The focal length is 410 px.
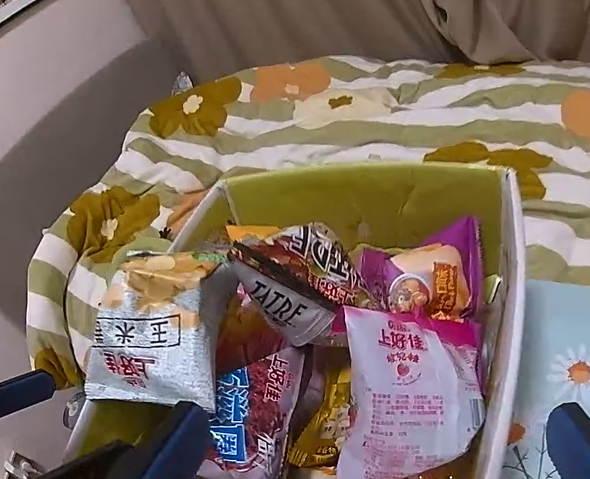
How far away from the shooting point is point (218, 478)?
0.20m

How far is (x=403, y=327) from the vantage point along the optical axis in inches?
7.96

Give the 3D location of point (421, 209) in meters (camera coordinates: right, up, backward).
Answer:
(0.097, 0.024, -0.303)

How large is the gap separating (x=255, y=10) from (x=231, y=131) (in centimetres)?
52.7

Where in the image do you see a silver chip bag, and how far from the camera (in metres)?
(150, 351), 0.223 metres

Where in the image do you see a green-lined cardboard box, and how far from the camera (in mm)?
[506, 344], 171 mm

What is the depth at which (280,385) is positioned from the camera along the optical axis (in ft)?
0.76

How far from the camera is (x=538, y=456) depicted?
209 mm

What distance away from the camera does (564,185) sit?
0.57 metres

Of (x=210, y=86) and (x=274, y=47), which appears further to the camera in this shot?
(x=274, y=47)

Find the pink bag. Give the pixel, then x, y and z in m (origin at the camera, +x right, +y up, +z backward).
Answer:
[407, 397], at (0.052, -0.075, -0.178)

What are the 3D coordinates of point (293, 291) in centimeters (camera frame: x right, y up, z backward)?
(-0.1, -2.7, -21.2)

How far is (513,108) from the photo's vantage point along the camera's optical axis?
76.7 cm

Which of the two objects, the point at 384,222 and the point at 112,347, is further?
the point at 384,222

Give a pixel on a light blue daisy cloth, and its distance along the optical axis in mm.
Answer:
(585, 370), 235 mm

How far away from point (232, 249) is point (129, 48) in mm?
1530

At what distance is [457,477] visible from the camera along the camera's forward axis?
0.18m

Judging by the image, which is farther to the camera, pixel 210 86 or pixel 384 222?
pixel 210 86

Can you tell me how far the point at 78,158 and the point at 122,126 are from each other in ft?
0.66

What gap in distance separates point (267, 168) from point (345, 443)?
871 mm

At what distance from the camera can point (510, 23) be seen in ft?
3.04
